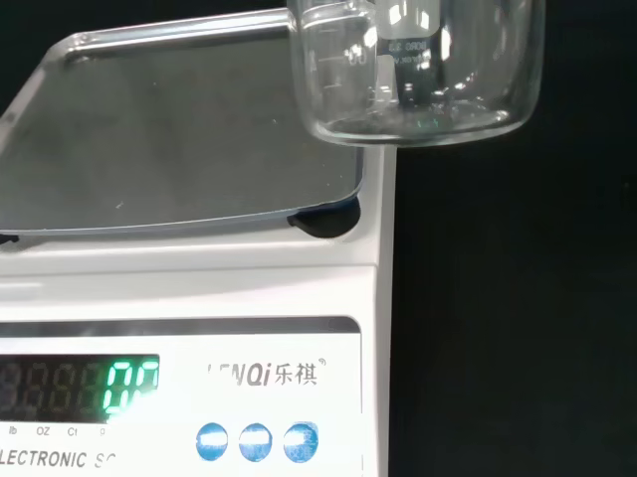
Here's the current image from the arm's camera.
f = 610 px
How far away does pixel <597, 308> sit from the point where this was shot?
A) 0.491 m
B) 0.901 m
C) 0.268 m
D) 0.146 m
C) 0.268 m

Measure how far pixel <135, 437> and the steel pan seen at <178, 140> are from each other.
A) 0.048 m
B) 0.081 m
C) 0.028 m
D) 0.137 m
D) 0.137 m

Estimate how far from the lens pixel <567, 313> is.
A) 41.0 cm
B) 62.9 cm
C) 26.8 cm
C) 26.8 cm

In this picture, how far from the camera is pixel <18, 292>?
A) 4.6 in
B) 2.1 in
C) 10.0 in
C) 10.0 in

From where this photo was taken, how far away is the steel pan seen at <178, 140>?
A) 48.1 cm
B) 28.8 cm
B) 28.8 cm

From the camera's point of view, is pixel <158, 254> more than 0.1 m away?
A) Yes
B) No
A) Yes

